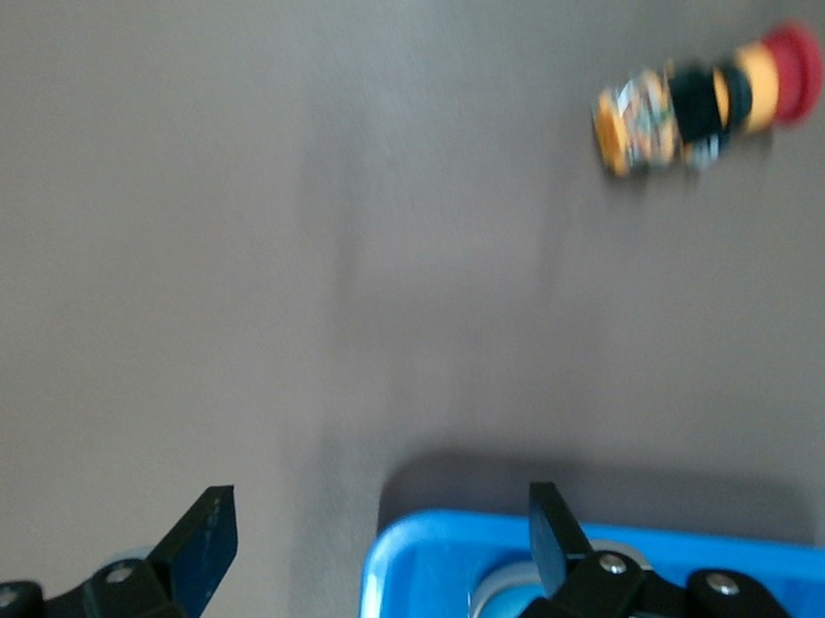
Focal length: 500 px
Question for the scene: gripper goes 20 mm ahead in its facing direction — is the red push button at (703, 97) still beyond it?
yes

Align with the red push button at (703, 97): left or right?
right

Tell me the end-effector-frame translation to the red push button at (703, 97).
right: 124 mm, up: 139 mm, forward: 45 mm

